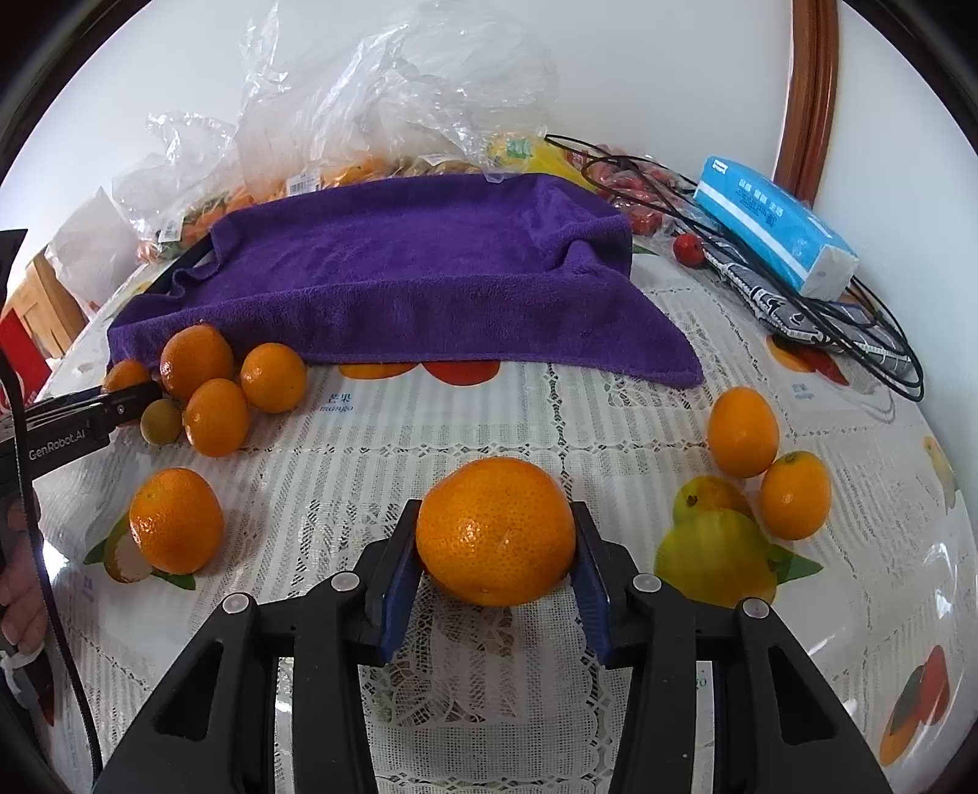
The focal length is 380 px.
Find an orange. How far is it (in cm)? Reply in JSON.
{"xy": [494, 535], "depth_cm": 8.8}
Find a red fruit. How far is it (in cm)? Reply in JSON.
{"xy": [687, 249], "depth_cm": 24.9}
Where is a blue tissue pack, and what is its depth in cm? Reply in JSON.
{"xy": [765, 216], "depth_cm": 22.1}
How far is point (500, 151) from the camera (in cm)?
31.4
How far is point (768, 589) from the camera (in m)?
0.100
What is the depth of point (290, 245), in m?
0.274
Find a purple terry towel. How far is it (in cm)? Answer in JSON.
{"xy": [459, 265], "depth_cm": 23.1}
